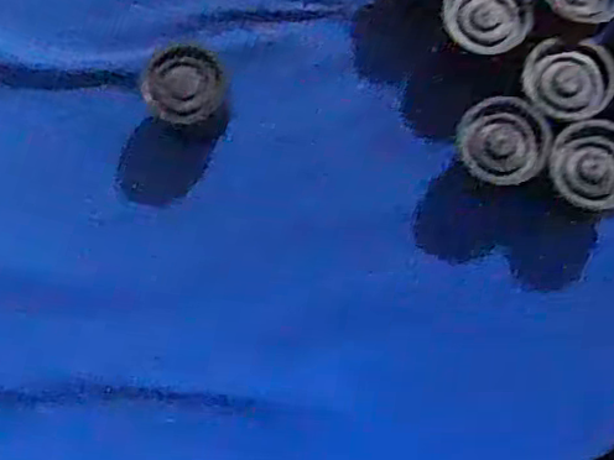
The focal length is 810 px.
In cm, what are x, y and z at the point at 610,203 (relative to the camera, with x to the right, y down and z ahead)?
(11.5, -1.0, 30.3)

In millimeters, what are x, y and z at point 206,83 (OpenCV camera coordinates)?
(-41, -59, 326)

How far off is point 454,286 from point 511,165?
0.055 metres

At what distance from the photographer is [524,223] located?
0.315 m

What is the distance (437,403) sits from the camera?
32.1cm

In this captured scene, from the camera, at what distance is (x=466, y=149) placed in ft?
1.034

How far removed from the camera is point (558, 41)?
0.317m

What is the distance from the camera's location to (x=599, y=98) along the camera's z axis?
30.8 centimetres

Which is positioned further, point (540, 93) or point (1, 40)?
point (1, 40)

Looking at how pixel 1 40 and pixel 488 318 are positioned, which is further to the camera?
pixel 1 40

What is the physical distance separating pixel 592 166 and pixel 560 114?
24 mm

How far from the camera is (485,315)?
31.9cm

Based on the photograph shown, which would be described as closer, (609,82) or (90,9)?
(609,82)

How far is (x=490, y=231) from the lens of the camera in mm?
323

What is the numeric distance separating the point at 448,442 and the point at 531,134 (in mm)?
124

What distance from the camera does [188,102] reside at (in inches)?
12.88

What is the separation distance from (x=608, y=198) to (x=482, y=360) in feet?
0.259

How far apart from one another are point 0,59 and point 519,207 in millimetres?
240

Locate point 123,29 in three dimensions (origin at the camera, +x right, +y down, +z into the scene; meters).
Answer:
(-0.084, -0.092, 0.372)

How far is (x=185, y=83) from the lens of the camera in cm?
32.6

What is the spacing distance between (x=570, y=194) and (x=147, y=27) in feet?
0.660
